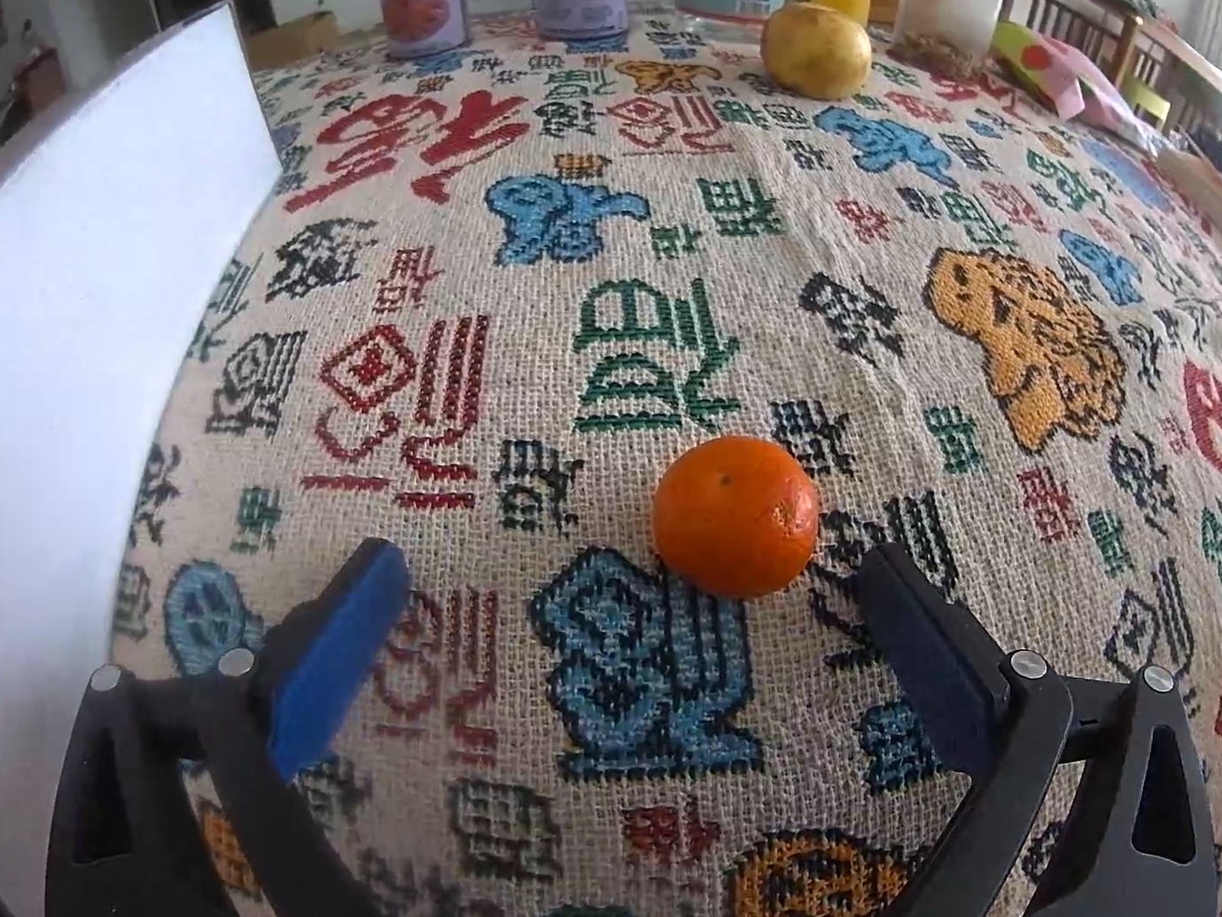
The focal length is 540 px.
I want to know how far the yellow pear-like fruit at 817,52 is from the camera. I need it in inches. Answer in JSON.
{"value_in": 9}

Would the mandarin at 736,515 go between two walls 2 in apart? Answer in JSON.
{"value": true}

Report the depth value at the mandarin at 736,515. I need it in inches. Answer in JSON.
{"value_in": 4}

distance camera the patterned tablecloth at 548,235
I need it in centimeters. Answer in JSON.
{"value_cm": 18}

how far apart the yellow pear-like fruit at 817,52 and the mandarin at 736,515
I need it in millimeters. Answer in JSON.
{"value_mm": 253}

